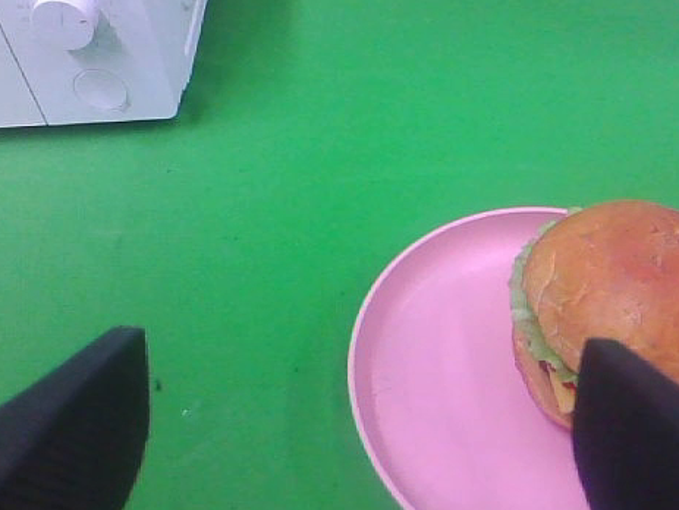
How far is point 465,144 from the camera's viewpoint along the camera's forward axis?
50.9cm

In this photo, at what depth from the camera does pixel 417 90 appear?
0.547 meters

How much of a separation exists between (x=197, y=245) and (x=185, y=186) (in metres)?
0.053

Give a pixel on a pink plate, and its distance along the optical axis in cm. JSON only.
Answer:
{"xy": [440, 397], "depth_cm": 39.2}

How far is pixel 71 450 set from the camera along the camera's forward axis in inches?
3.63

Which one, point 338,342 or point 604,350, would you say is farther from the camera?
point 338,342

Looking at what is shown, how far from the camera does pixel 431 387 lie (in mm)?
396

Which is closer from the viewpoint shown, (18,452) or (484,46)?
(18,452)

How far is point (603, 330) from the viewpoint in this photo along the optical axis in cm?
31.0

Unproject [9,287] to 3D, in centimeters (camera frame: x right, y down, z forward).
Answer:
(-20.1, 1.9, 46.2)

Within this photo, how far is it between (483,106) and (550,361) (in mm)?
252

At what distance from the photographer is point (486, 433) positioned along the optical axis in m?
0.380

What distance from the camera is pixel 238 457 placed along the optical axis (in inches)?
15.17

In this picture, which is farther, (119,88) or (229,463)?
(119,88)

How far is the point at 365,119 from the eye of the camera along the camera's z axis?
53.1cm

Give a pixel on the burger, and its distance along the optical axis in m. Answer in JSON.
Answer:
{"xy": [641, 286], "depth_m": 0.310}

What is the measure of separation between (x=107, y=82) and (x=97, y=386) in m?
0.432

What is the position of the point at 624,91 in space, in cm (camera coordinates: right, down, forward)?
(21.1, -12.1, 53.2)

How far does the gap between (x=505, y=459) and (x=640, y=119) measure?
0.909 ft
